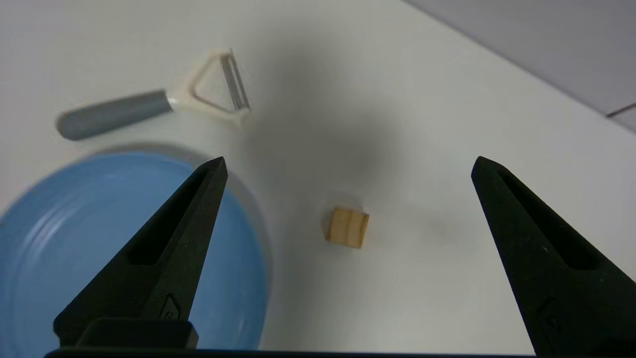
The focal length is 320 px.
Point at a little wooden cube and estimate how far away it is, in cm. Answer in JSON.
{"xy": [348, 227], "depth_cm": 22.8}
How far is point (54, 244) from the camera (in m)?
0.237
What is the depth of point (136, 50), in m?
0.280
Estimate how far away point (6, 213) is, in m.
0.221
